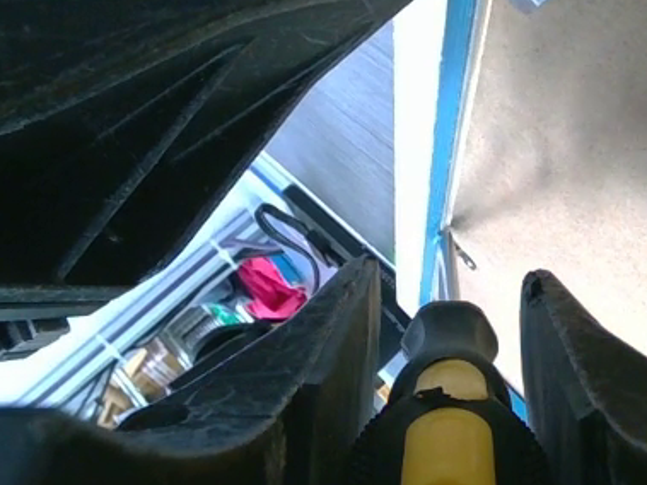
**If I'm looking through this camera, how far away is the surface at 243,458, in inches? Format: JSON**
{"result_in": 2.6}

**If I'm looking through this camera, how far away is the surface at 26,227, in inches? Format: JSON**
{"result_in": 4.8}

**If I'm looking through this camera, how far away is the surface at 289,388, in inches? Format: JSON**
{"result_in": 3.4}

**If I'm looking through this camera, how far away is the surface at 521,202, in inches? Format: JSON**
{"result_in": 7.8}

